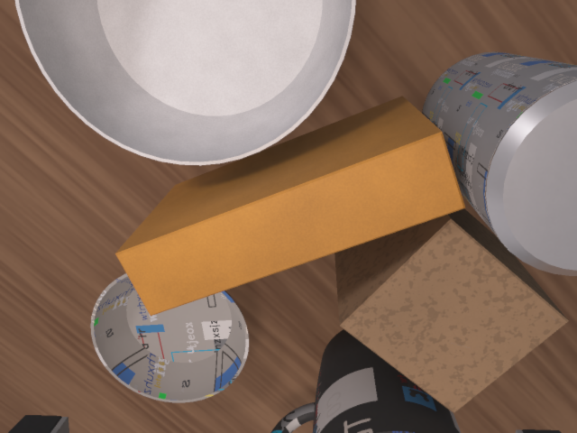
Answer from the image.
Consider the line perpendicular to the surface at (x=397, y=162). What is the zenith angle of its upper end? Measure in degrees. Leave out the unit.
0

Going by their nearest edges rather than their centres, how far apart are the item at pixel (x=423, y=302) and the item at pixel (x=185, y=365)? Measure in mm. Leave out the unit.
59

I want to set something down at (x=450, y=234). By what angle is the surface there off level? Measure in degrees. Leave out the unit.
0

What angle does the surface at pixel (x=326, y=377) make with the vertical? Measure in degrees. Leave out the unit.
4

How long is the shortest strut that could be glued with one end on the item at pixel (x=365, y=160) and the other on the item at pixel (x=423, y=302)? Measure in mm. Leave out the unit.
8

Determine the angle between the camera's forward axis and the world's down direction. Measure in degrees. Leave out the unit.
21

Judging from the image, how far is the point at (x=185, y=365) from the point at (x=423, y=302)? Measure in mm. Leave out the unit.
174

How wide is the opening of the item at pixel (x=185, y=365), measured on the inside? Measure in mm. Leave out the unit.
89

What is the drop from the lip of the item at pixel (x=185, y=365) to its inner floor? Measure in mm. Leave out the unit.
21

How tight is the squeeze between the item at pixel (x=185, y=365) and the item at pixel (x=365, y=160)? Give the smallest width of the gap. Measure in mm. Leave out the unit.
11

